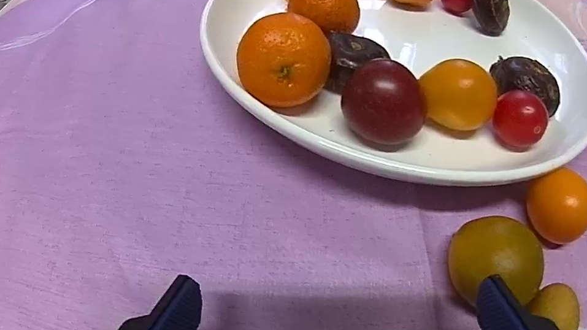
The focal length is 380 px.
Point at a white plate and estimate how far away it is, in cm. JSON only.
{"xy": [427, 37], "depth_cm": 24.7}
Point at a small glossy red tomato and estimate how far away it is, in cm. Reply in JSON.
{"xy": [519, 115], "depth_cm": 16.9}
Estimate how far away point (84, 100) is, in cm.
19.2
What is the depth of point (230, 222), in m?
0.159
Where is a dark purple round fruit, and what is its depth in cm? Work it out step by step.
Location: (382, 103)
Opposite edges: (366, 63), (399, 143)
Apparent size = √((399 - 366)² + (143 - 63)²) = 87 px
Actual size ≈ 3.8 cm
Distance from the camera = focal length × actual size / apparent size = 380 × 3.8 / 87 = 16.6 cm
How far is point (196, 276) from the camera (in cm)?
14.3
